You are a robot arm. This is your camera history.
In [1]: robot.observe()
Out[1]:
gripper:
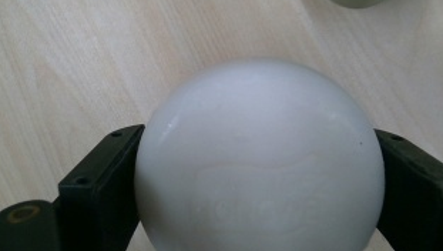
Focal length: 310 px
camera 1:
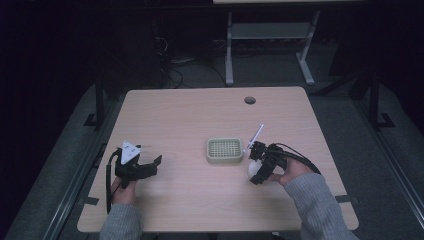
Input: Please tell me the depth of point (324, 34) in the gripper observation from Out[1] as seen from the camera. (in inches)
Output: around 6.0 inches
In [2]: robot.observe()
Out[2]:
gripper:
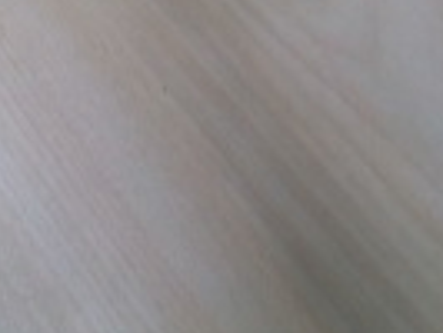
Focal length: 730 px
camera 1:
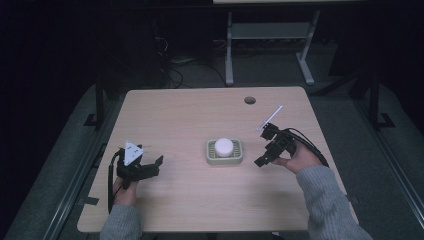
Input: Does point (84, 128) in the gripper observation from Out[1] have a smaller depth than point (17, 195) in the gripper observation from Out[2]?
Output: yes
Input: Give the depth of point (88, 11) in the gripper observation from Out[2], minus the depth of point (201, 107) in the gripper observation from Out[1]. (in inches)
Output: 4.6 inches
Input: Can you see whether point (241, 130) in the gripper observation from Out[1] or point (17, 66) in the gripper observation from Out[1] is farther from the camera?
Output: point (17, 66) in the gripper observation from Out[1]
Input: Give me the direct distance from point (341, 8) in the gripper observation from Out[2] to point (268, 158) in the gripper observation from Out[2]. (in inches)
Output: around 1.6 inches
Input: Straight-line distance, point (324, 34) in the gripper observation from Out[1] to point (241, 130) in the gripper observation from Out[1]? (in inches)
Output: around 4.1 inches
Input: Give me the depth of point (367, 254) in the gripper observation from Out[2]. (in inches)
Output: around 7.2 inches
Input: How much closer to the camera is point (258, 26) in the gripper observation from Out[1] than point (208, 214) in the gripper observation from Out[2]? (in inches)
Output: 1.3 inches
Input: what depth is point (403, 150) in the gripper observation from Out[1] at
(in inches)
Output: around 3.1 inches
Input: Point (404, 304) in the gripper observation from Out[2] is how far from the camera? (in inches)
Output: around 7.2 inches
